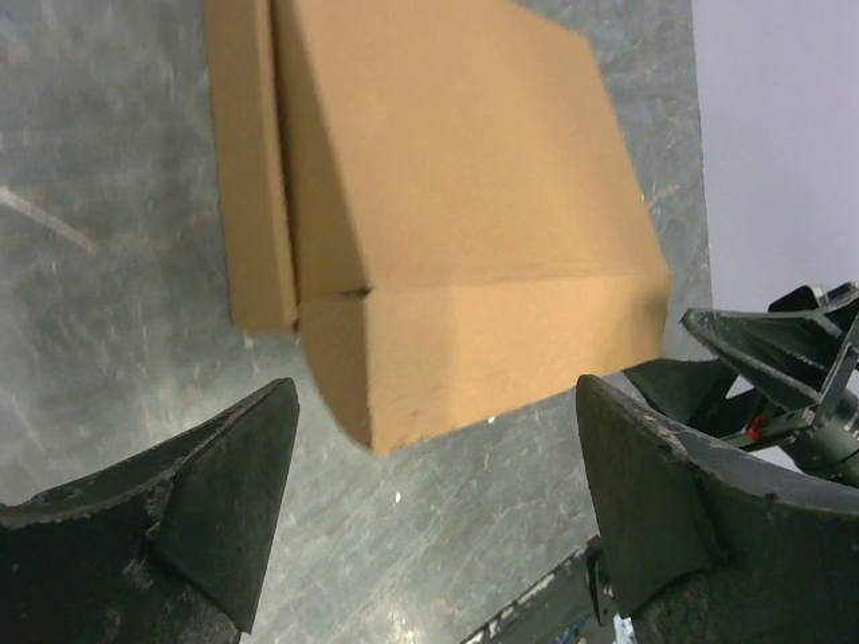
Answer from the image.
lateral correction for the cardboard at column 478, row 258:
Right.
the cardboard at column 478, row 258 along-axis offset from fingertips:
3.3 in.
